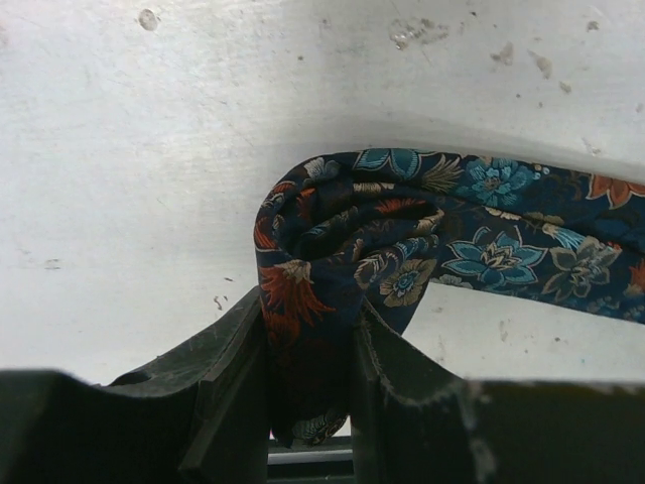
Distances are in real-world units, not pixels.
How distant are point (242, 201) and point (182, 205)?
0.090 feet

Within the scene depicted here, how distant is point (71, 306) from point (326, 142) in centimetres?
16.0

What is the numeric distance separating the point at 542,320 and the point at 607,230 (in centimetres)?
6.1

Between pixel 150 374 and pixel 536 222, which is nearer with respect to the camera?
pixel 150 374

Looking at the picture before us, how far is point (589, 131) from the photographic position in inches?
7.14

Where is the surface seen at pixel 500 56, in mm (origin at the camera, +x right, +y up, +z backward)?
(69, 72, -168)

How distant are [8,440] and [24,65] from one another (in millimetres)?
189

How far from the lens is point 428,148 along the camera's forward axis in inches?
7.31

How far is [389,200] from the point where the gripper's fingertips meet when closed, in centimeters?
5.0

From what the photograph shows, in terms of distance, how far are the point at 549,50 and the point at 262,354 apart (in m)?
0.156

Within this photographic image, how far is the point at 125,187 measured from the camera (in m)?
0.196

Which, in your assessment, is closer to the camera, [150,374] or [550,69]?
[150,374]

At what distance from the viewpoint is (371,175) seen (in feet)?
0.562

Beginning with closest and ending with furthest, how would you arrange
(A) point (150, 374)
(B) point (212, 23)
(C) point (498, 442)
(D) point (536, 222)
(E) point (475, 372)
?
(C) point (498, 442) < (A) point (150, 374) < (B) point (212, 23) < (D) point (536, 222) < (E) point (475, 372)

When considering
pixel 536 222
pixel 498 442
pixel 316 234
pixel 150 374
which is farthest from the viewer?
pixel 536 222

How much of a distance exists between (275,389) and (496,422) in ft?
0.308

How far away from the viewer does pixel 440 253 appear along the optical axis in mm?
184

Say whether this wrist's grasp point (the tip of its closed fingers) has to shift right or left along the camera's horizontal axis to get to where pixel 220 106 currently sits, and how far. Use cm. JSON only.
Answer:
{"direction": "left", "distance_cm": 3.7}

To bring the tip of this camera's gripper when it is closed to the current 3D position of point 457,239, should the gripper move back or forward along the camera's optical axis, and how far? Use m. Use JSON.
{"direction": "forward", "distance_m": 0.033}

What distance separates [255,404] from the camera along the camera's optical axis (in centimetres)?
10.1

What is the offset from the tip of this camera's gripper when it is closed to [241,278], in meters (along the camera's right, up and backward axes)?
(-0.036, 0.000, -0.069)

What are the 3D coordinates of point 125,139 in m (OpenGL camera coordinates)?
(-0.084, 0.044, -0.186)

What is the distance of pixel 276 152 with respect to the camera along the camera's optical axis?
18.8 cm

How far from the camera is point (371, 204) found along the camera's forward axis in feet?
0.534

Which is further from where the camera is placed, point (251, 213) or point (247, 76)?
point (251, 213)

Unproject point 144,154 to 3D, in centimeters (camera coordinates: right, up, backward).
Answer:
(-7.7, 3.8, -18.9)

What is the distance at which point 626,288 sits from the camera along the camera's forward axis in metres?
0.201
